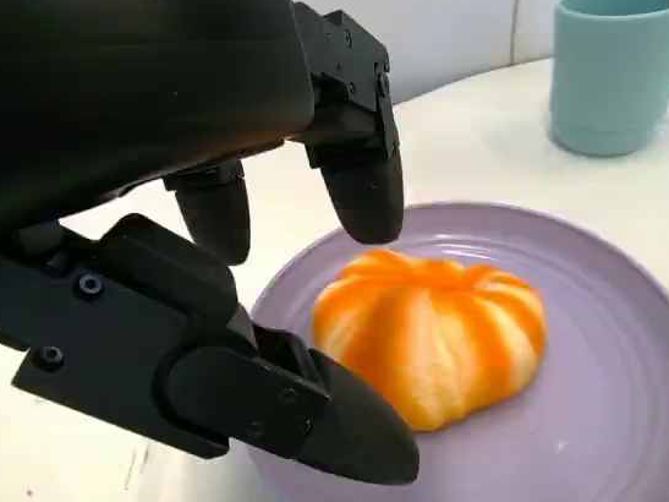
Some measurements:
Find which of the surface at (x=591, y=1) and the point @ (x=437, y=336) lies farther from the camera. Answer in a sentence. Of the pair the surface at (x=591, y=1) and the point @ (x=437, y=336), the one farther out is the surface at (x=591, y=1).
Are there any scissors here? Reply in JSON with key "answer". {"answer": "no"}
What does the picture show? A black robotic hand reaches over a purple plate holding what looks like a peeled orange citrus fruit, with a pale teal cup behind it on a white surface.
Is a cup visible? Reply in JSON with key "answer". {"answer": "yes"}
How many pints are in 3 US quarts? There are 6 US pints in 3 US quarts.
